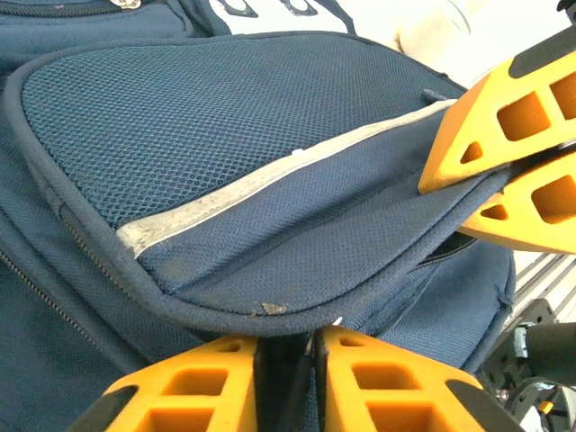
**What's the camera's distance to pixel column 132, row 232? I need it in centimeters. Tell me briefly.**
The camera is separated from pixel column 132, row 232 by 8.7 cm.

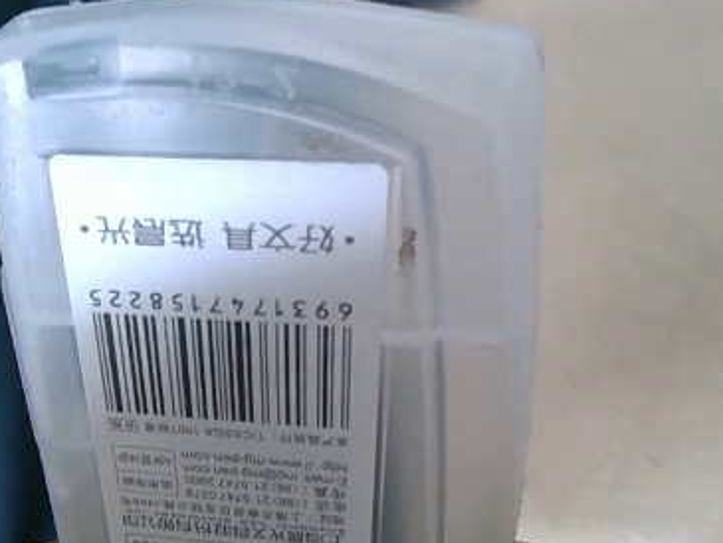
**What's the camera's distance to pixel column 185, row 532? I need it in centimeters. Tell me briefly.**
The camera is separated from pixel column 185, row 532 by 7.0 cm.

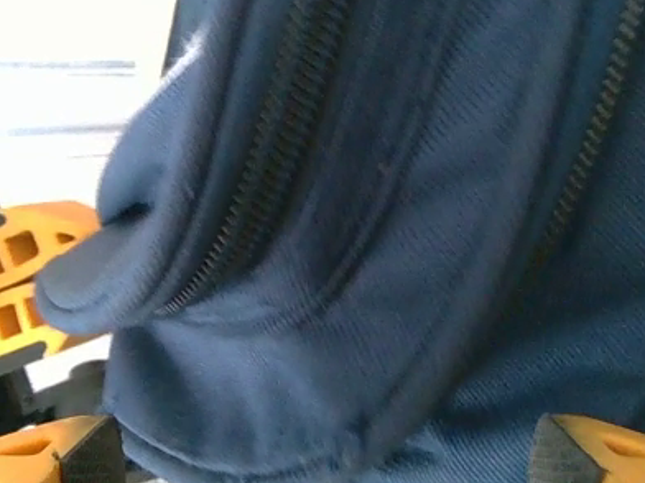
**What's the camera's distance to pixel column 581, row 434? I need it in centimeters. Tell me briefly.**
The camera is separated from pixel column 581, row 434 by 8.3 cm.

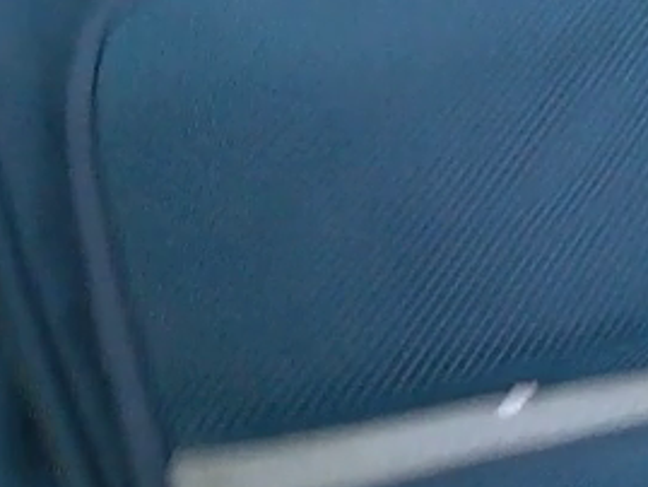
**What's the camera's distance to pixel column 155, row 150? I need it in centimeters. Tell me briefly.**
The camera is separated from pixel column 155, row 150 by 17.4 cm.

